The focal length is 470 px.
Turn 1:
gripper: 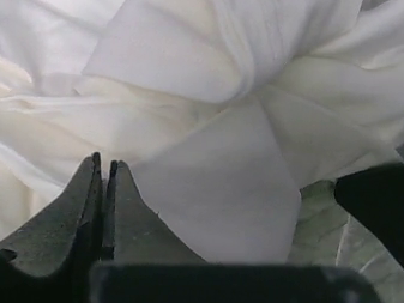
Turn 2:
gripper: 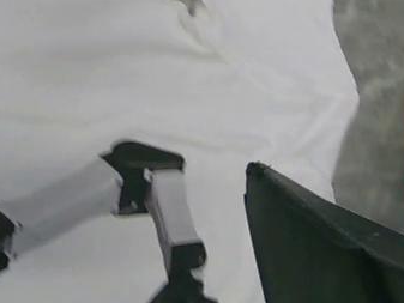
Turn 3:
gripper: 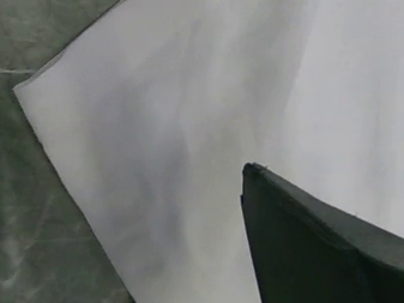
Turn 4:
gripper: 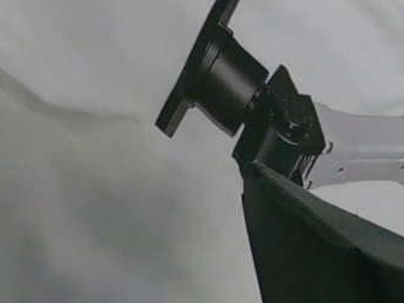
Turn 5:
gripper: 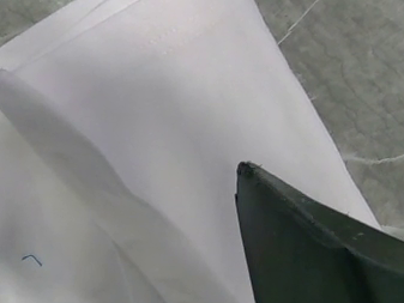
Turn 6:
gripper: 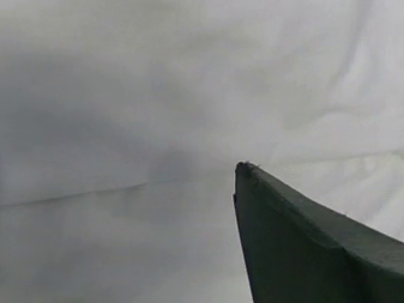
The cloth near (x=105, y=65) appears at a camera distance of 17 cm.
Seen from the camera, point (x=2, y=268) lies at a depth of 17 cm.
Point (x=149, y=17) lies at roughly 18 cm from the camera.
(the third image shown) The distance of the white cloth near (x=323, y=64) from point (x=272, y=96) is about 3 cm.
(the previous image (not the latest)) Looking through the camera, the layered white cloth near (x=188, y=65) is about 18 cm away.
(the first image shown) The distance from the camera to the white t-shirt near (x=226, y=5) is 16 cm.
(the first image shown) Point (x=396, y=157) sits 22 cm from the camera.
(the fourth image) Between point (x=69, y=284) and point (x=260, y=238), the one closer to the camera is point (x=260, y=238).
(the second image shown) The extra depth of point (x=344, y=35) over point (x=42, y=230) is 19 cm.
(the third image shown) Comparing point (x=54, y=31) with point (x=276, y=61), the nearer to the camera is point (x=54, y=31).
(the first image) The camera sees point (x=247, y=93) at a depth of 17 cm.
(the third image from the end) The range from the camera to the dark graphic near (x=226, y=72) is 23 cm.
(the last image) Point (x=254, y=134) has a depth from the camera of 22 cm.
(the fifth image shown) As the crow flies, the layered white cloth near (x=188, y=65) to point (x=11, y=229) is 9 cm.
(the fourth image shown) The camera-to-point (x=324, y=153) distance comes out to 27 cm.
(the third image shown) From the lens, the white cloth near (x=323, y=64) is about 21 cm away.
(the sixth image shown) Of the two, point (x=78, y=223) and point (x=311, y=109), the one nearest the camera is point (x=78, y=223).
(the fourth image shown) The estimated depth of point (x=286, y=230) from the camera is 11 cm.
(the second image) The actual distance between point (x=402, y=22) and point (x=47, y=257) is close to 49 cm.
